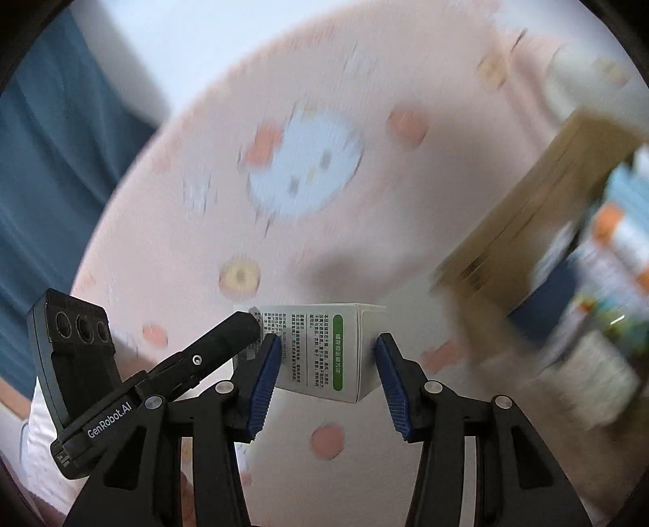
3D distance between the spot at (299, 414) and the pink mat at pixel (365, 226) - 0.288 m.
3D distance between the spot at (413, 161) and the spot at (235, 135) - 0.243 m.
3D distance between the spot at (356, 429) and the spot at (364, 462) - 0.047 m.
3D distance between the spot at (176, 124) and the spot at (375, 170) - 0.294 m.
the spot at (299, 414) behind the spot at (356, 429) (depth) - 0.055 m.
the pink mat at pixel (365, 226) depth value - 0.347 m.
